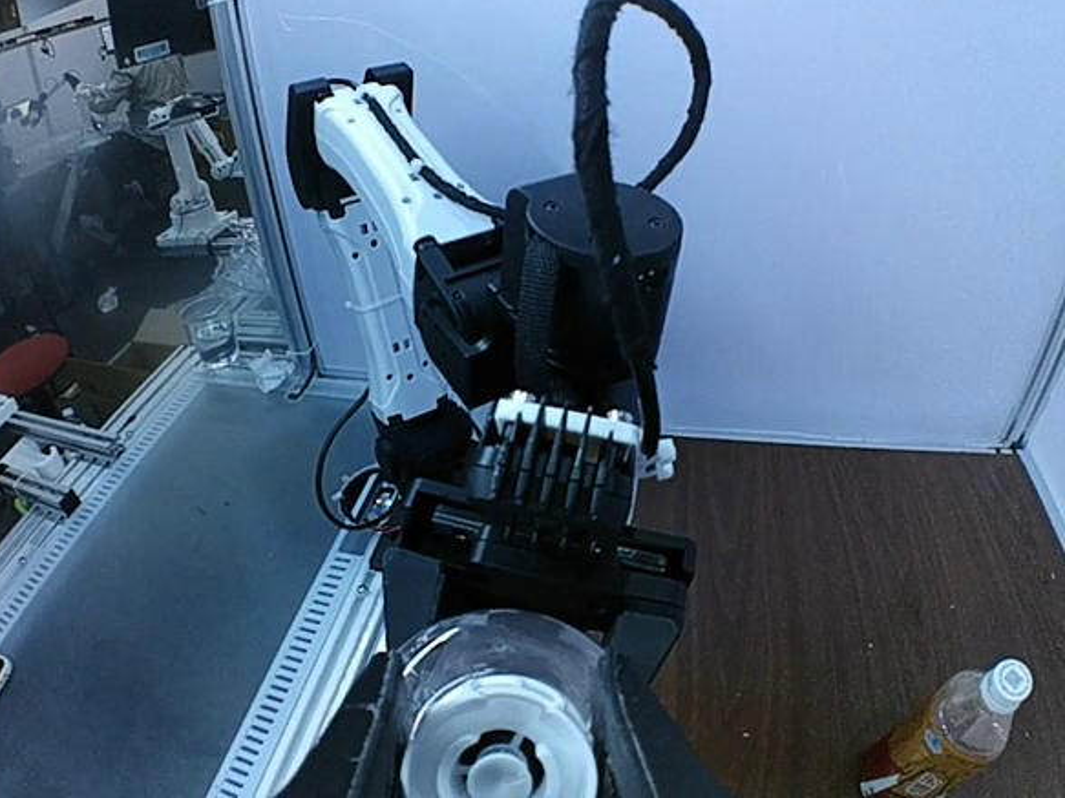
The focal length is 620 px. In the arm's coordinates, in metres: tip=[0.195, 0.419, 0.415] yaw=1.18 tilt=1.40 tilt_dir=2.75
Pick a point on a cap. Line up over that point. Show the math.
Cap: pixel (490, 747)
Where the gripper would land: (499, 687)
Gap right in the picture ≈ -0.001 m
Gap up in the picture ≈ -0.012 m
Picture right, in the arm's axes = (cos(yaw), sin(yaw)) = (cos(1.18), sin(1.18)) = (0.381, 0.925)
Picture up, in the arm's axes = (-sin(yaw), cos(yaw)) = (-0.925, 0.381)
Move = gap right × picture right + gap up × picture up = -0.001 × (0.381, 0.925) + (-0.012) × (-0.925, 0.381) = (0.011, -0.005) m
Goal = tip + move = (0.195, 0.419) + (0.011, -0.005) = (0.206, 0.414) m
Length of the move = √(0.011² + (-0.005)²) = 0.012 m
Lined up to begin with (within 0.02 m)? 0.012 < 0.02, so yes
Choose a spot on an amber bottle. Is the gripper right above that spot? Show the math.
Amber bottle: pixel (947, 735)
Where the gripper would land: (499, 687)
Gap right in the picture ≈ 0.270 m
Gap up in the picture ≈ 0.041 m, after correcting for the viewing angle (in raw pixels, the point is below the landing spot)
Picture right, in the arm's axes = (cos(yaw), sin(yaw)) = (cos(1.18), sin(1.18)) = (0.381, 0.925)
Picture up, in the arm's axes = (-sin(yaw), cos(yaw)) = (-0.925, 0.381)
Move = gap right × picture right + gap up × picture up = 0.270 × (0.381, 0.925) + 0.041 × (-0.925, 0.381) = (0.065, 0.265) m
Goal = tip + move = (0.195, 0.419) + (0.065, 0.265) = (0.260, 0.684) m
Length of the move = √(0.065² + 0.265²) = 0.273 m
Lined up (within 0.02 m)? 0.273 ≥ 0.02, so no
